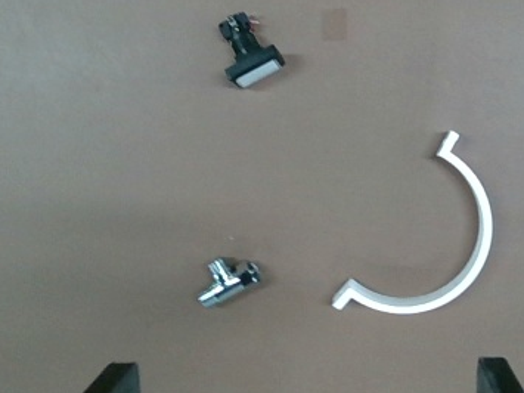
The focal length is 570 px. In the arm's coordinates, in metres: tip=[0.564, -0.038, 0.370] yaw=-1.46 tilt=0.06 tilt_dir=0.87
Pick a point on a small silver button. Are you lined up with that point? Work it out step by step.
Small silver button: at (229, 279)
Going straight down, the gripper lands at: (353, 205)
Offset right in the image ≈ -0.117 m
Offset up in the image ≈ -0.065 m
Image right, in the arm's axes = (cos(yaw), sin(yaw)) = (cos(-1.46), sin(-1.46)) = (0.111, -0.994)
Image up, in the arm's axes = (-sin(yaw), cos(yaw)) = (0.994, 0.111)
Move = offset right · image right + offset up · image up = -0.117 · (0.111, -0.994) + (-0.065) · (0.994, 0.111) = (-0.078, 0.109) m
Target = tip + move = (0.564, -0.038) + (-0.078, 0.109) = (0.486, 0.071) m
Length of the move = √((-0.078)² + 0.109²) = 0.134 m
Lined up (within 0.02 m)? 0.134 ≥ 0.02, so no
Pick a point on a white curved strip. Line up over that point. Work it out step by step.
White curved strip: at (486, 231)
Going straight down, the gripper lands at: (353, 205)
Offset right in the image ≈ 0.122 m
Offset up in the image ≈ -0.025 m
Image right, in the arm's axes = (cos(yaw), sin(yaw)) = (cos(-1.46), sin(-1.46)) = (0.111, -0.994)
Image up, in the arm's axes = (-sin(yaw), cos(yaw)) = (0.994, 0.111)
Move = offset right · image right + offset up · image up = 0.122 · (0.111, -0.994) + (-0.025) · (0.994, 0.111) = (-0.011, -0.124) m
Target = tip + move = (0.564, -0.038) + (-0.011, -0.124) = (0.553, -0.162) m
Length of the move = √((-0.011)² + (-0.124)²) = 0.124 m
Lined up before moving (within 0.02 m)? 0.124 ≥ 0.02, so no
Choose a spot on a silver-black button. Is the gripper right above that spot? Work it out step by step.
Silver-black button: at (250, 64)
Going straight down, the gripper lands at: (353, 205)
Offset right in the image ≈ -0.090 m
Offset up in the image ≈ 0.132 m
Image right, in the arm's axes = (cos(yaw), sin(yaw)) = (cos(-1.46), sin(-1.46)) = (0.111, -0.994)
Image up, in the arm's axes = (-sin(yaw), cos(yaw)) = (0.994, 0.111)
Move = offset right · image right + offset up · image up = -0.090 · (0.111, -0.994) + 0.132 · (0.994, 0.111) = (0.121, 0.104) m
Target = tip + move = (0.564, -0.038) + (0.121, 0.104) = (0.685, 0.066) m
Length of the move = √(0.121² + 0.104²) = 0.160 m
Lined up (within 0.02 m)? 0.160 ≥ 0.02, so no
